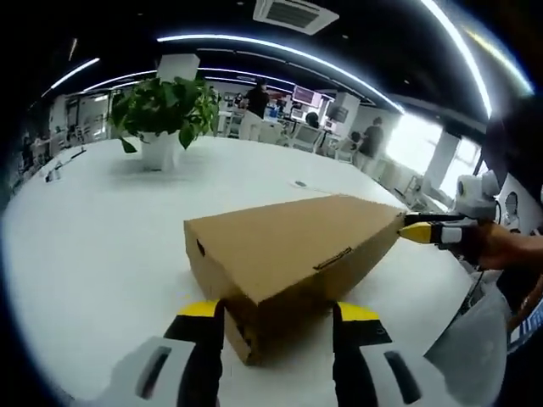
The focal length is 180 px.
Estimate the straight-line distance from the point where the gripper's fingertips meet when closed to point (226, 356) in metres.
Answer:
0.12

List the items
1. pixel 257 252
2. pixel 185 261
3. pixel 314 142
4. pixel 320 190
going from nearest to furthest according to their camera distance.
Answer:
pixel 257 252 → pixel 185 261 → pixel 320 190 → pixel 314 142

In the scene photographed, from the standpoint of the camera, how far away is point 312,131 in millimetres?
2477

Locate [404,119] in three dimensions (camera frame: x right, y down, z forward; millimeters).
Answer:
(3397, -2761, 3400)

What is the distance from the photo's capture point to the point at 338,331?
0.258ft

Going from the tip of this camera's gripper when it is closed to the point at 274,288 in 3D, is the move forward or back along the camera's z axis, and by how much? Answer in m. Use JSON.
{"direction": "back", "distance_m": 0.034}

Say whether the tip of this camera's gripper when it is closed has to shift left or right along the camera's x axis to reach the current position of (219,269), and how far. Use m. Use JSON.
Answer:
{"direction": "left", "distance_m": 0.036}

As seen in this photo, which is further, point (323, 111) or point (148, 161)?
point (323, 111)

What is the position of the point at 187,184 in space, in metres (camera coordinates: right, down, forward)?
(-0.244, -0.095, 0.425)

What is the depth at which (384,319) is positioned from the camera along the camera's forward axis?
234 mm

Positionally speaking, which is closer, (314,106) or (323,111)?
(314,106)

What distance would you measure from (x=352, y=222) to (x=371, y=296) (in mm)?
190

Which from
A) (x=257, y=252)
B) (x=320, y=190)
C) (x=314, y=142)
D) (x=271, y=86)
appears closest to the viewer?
(x=257, y=252)

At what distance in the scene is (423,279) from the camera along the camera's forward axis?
1.127 feet

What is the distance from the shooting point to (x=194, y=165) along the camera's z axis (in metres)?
0.53

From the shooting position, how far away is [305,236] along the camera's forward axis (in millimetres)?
144

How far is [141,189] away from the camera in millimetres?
353

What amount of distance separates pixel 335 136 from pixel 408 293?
354.8cm

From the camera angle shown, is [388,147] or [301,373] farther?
[388,147]

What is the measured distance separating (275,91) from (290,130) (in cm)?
360.9

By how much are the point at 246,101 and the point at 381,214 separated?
9.039 feet

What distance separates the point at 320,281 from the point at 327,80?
19.162 feet

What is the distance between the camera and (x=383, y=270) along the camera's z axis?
0.34 m

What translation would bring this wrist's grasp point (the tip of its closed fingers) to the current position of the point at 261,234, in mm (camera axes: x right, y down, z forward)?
(-12, -39, 20)

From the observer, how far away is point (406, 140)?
347.0 centimetres

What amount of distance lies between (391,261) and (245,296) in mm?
418

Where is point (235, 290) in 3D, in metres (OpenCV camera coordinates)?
(-0.025, 0.040, 0.094)
